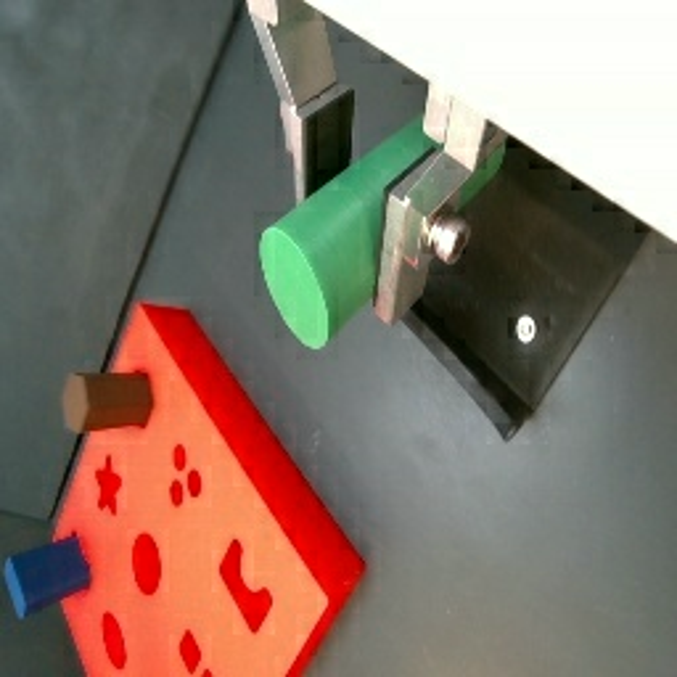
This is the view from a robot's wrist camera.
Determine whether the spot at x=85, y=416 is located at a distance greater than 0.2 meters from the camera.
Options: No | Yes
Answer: Yes
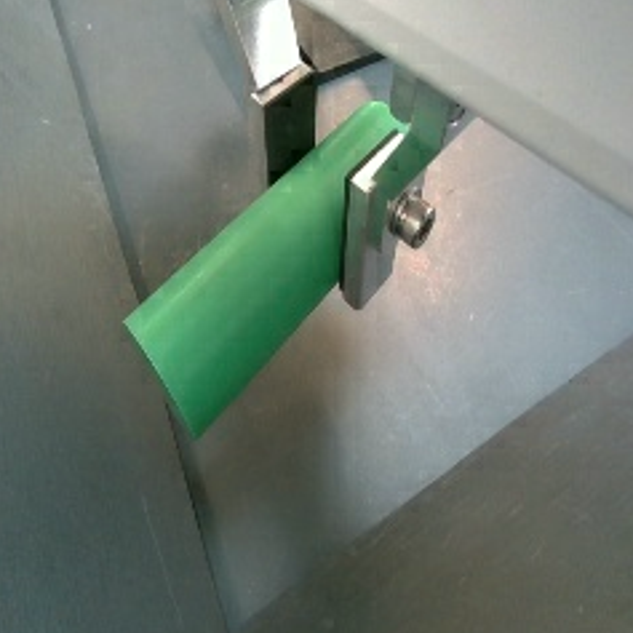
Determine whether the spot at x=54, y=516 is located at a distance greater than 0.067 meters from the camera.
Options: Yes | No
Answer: Yes
